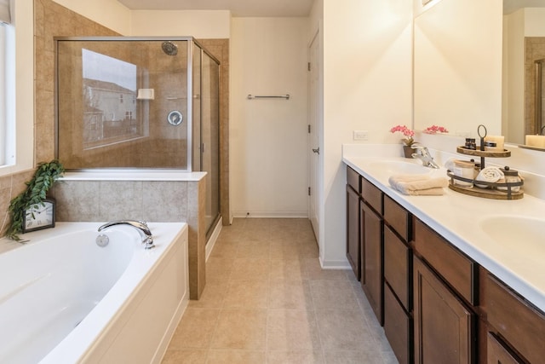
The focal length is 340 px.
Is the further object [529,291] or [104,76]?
[104,76]

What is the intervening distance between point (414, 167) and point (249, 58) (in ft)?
8.58

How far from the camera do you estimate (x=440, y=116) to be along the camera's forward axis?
7.32ft

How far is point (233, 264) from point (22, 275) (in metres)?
1.50

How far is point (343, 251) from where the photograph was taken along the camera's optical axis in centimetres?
276

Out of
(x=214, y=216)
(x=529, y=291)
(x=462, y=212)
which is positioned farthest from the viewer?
(x=214, y=216)

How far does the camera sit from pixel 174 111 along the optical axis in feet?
8.86

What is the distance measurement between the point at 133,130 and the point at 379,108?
2004 mm

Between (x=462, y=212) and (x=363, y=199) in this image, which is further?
(x=363, y=199)

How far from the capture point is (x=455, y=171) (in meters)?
1.58

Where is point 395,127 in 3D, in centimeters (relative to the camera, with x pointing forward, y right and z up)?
(261, 96, 42)

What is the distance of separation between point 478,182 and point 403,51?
150cm

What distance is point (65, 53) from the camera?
92.2 inches

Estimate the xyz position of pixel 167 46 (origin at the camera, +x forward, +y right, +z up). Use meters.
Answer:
(2.52, -0.79, 1.02)

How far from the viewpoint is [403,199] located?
1.41 m

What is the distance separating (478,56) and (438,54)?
46 cm

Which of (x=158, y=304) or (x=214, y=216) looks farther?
(x=214, y=216)

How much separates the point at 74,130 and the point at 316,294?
2110 millimetres

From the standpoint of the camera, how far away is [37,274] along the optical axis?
1.80 metres

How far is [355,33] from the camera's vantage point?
101 inches

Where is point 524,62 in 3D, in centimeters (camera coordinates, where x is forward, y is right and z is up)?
(146, 110, 52)

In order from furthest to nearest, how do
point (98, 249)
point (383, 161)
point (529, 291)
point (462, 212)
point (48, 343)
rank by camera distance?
point (383, 161), point (98, 249), point (48, 343), point (462, 212), point (529, 291)

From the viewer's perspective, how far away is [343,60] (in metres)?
2.60
